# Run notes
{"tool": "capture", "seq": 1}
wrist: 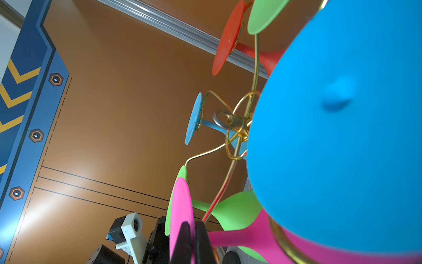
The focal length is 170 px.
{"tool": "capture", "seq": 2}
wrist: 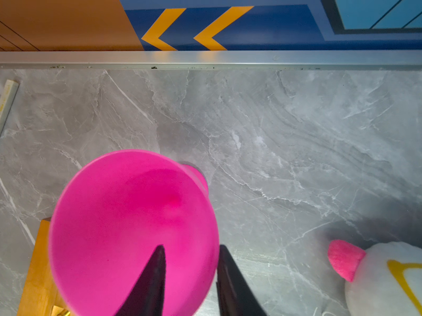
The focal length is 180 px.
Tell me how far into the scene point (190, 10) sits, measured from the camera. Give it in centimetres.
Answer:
22.0
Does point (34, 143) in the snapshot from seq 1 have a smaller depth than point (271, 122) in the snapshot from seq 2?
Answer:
no
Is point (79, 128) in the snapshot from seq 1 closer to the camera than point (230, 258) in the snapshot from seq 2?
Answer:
no
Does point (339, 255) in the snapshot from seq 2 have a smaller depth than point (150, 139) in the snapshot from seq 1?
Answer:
yes
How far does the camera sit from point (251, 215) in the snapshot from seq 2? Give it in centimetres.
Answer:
24.6
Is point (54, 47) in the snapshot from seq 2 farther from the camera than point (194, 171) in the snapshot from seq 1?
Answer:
no
